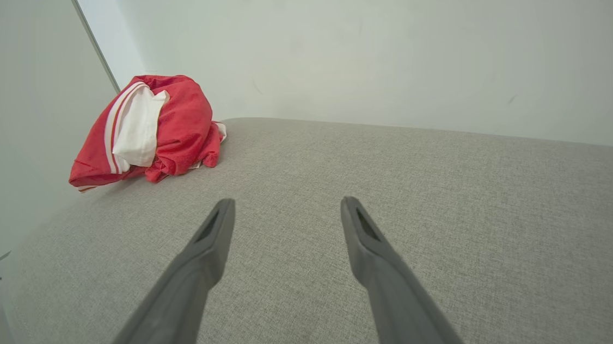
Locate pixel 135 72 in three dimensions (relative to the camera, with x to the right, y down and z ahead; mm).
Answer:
(-664, -387, 1036)

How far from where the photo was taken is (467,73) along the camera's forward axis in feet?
1.580

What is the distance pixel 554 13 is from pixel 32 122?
4.295 ft

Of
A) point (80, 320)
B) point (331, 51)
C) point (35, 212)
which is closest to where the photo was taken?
point (80, 320)

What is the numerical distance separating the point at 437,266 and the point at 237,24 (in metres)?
0.739

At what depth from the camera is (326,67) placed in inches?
24.52

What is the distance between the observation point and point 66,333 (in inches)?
7.97

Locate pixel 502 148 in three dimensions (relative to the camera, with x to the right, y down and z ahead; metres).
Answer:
(0.209, -0.025, 0.290)

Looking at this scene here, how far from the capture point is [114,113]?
1.258 feet

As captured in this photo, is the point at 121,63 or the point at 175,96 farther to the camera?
the point at 121,63

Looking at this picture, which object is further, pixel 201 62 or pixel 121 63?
pixel 121 63

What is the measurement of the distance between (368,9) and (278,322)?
55.5cm

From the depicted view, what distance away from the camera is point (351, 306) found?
0.541 ft

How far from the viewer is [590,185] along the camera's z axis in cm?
21.5

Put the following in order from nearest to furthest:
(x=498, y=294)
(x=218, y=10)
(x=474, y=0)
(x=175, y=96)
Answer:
(x=498, y=294), (x=175, y=96), (x=474, y=0), (x=218, y=10)

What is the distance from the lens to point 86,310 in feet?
0.716

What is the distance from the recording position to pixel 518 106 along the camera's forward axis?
0.461 meters

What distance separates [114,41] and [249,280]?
1.158 meters

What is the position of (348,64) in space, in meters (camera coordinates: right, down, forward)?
(0.089, -0.227, 0.594)

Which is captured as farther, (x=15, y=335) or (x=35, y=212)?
(x=35, y=212)

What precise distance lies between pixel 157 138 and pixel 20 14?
87.8cm

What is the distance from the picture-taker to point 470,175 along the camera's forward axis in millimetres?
253

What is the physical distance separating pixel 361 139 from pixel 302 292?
0.235m
